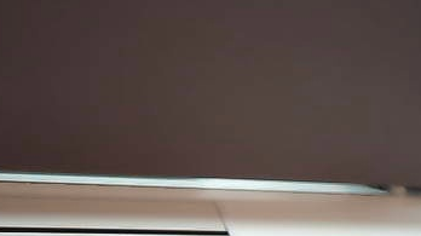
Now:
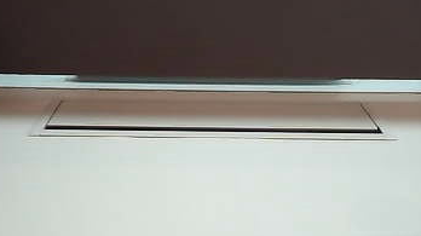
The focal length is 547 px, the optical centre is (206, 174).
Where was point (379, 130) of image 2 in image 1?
[227, 232]
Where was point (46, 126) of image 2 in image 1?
out of view
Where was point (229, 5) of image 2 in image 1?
[100, 113]
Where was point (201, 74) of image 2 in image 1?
[73, 170]
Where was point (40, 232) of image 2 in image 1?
out of view
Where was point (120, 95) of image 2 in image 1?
out of view
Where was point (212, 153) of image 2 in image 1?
out of view
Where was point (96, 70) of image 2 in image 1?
out of view
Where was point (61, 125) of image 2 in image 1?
out of view
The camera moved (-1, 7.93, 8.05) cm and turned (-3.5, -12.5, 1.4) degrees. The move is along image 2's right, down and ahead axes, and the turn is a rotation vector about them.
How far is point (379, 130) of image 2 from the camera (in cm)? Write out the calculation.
In image 1: (227, 232)
Lens distortion: small
Corrected for the turn = (227, 232) rotated by (3.5, 12.5, -1.4) degrees = (350, 198)
Disparity in y = 198 - 130 = 68 px
Pixels from centre = 198 - 174 = 24 px
Depth = (focal length × move down - pixels from centre × move ahead) / disparity = (547 × 7.93 - 24 × 8.05) / 68 = (4337.71 - 193.2) / 68 = 4144.51 / 68 = 60.9 cm
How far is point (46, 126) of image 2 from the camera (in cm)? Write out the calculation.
In image 1: out of view, so can't triangulate
Depth by eye ≈ 60.9 cm
